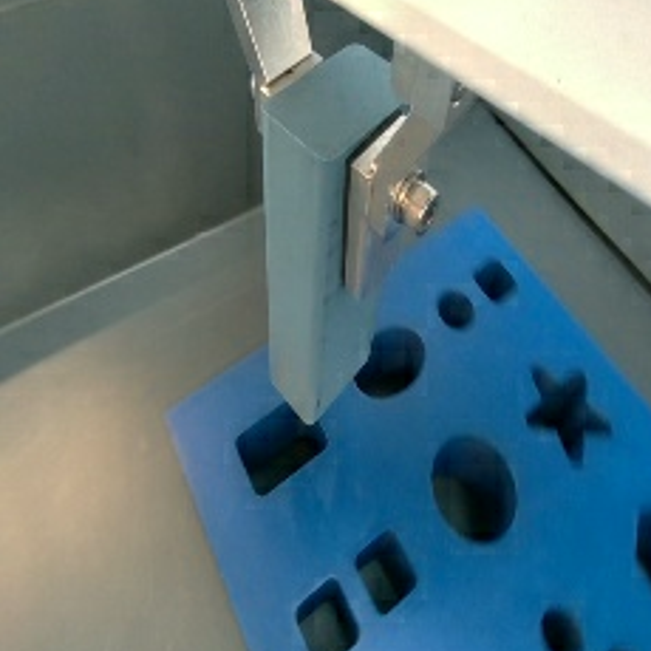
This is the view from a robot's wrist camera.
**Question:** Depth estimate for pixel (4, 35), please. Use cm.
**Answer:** 23.9 cm

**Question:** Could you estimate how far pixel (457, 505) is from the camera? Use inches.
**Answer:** 10.2 in

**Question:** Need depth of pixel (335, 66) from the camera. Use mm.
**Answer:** 127 mm

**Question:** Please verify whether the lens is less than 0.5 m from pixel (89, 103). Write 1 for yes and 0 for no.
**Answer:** 1

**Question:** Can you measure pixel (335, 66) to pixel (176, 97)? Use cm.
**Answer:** 21.0 cm

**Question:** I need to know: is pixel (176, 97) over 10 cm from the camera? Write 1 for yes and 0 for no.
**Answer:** 1

